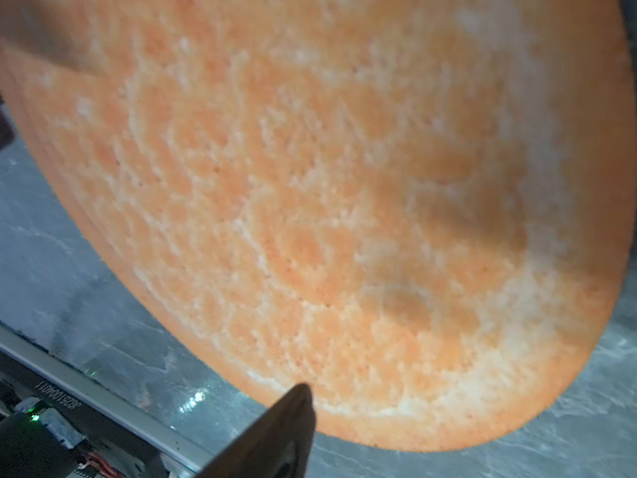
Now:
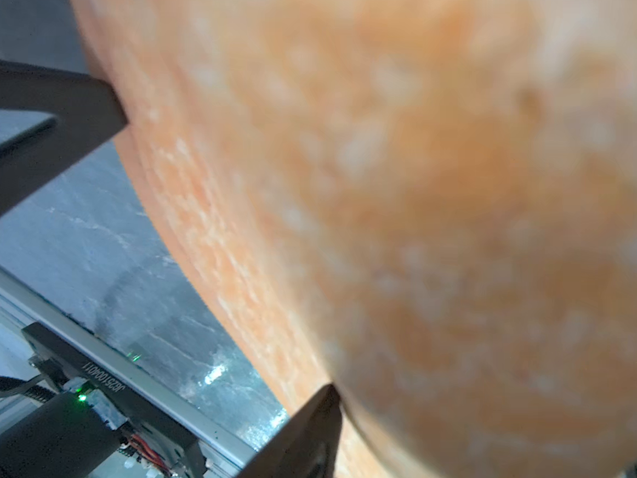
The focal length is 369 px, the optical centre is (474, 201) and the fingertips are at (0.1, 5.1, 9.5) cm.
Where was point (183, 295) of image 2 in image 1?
[126, 296]
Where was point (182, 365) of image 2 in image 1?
[135, 373]
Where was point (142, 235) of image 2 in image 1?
[84, 238]
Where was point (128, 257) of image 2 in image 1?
[73, 262]
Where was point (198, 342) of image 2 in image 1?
[148, 345]
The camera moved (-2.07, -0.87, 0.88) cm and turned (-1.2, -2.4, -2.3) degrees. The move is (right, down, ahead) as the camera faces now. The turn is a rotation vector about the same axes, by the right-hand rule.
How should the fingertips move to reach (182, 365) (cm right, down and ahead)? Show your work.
In image 1: (135, 373)
Lens distortion: small
Without the rotation = (135, 373) rotated by (1.2, 2.4, 2.3) degrees = (159, 345)
Shift in x = 159 - 182 = -23 px
Pixels from centre = 159 - 474 = -315 px
Depth = (focal length * move right - pixels from centre * move ahead) / shift = (369 * (-2.07) - (-315) * 0.88) / (-23) = (-763.83 - (-277.2)) / (-23) = -486.63 / (-23) = 21.2 cm
Right of the camera: about -16.9 cm
Down from the camera: about 8.8 cm
Offset = (right, down, depth) - fingertips = (-16.9, 8.8, 21.2) - (0.1, 5.1, 9.5) = (-17.0, 3.7, 11.7) cm
If I closed now, would that point be between the fingertips? no
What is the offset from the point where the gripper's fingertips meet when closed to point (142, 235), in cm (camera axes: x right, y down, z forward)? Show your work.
In image 1: (84, 238)
Lens distortion: small
Without the rotation = (84, 238) rotated by (1.2, 2.4, 2.3) degrees = (115, 214)
Shift in x = 115 - 142 = -27 px
Pixels from centre = 115 - 474 = -359 px
Depth = (focal length * move right - pixels from centre * move ahead) / shift = (369 * (-2.07) - (-359) * 0.88) / (-27) = (-763.83 - (-315.92)) / (-27) = -447.91 / (-27) = 16.6 cm
Right of the camera = (x - centre x) * depth / focal length = (142 - 474) * 16.6 / 369 = -14.9 cm
Down from the camera = (y - centre y) * depth / focal length = (235 - 201) * 16.6 / 369 = 1.5 cm
Offset = (right, down, depth) - fingertips = (-14.9, 1.5, 16.6) - (0.1, 5.1, 9.5) = (-15.0, -3.6, 7.1) cm
If I closed now, would that point be between the fingertips? no
